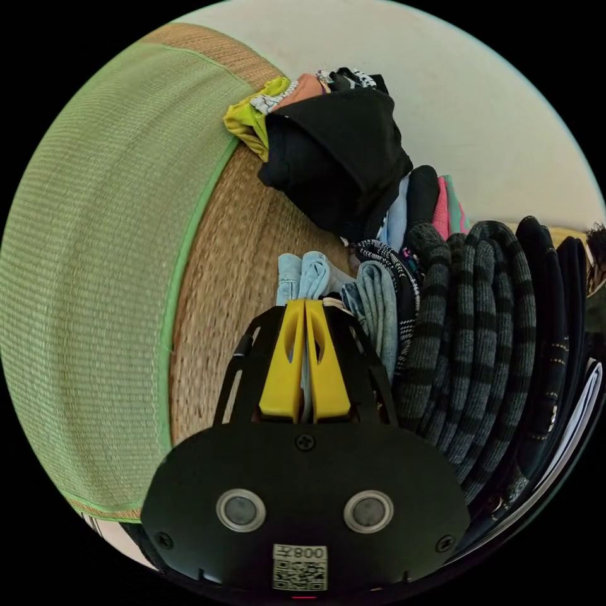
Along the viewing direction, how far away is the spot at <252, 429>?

Around 5.0 centimeters

